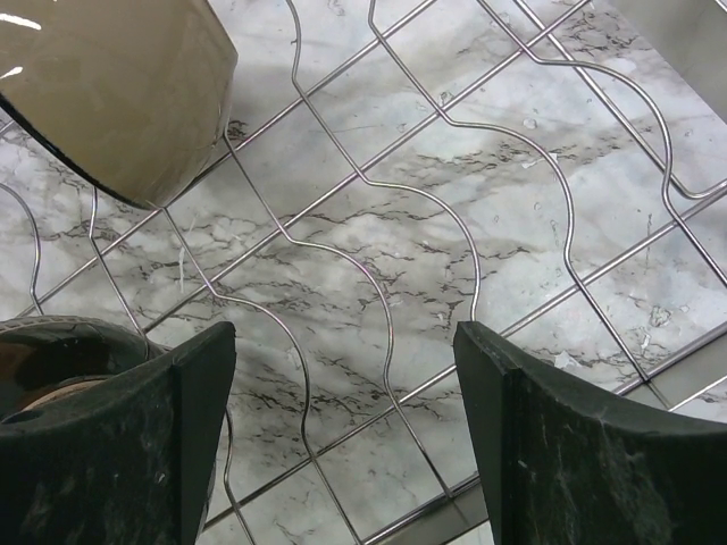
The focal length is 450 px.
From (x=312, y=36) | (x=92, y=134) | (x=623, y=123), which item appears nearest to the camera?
(x=92, y=134)

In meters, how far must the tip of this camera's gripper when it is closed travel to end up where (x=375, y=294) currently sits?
0.066

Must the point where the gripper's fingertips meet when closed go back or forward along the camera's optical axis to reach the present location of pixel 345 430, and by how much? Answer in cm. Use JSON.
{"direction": "forward", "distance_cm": 6.1}

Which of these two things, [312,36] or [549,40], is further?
[312,36]

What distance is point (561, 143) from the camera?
0.665 ft

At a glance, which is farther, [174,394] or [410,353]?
[410,353]

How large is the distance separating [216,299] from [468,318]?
127 mm

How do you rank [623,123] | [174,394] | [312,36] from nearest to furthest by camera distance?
1. [174,394]
2. [623,123]
3. [312,36]

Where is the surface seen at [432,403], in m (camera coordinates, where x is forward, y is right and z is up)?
(0.204, 0.030, -0.059)

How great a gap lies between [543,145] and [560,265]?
5.5 cm

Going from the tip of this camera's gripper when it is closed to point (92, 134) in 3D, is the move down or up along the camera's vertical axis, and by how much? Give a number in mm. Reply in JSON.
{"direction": "up", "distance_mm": 58}

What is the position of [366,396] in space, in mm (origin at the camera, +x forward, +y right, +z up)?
(210, 0, -57)

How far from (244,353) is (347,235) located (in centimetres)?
7.9

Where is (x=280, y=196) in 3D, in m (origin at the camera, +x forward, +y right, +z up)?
(0.229, -0.044, 0.040)

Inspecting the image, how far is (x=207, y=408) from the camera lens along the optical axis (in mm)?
119

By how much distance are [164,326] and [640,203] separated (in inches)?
9.37

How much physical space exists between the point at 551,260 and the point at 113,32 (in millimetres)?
182

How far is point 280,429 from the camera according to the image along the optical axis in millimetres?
218

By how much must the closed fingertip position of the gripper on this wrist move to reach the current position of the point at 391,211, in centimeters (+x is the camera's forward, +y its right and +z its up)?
(6.7, 1.9, 4.9)

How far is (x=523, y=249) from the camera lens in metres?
0.202

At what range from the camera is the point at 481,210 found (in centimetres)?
20.7

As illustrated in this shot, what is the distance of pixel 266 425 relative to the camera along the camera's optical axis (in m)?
0.219

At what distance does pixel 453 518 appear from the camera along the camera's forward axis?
0.197 m

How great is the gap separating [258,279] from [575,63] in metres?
0.183

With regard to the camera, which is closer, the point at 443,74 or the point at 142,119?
the point at 142,119

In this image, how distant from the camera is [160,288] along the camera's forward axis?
0.782 ft

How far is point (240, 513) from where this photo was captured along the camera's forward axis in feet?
0.713
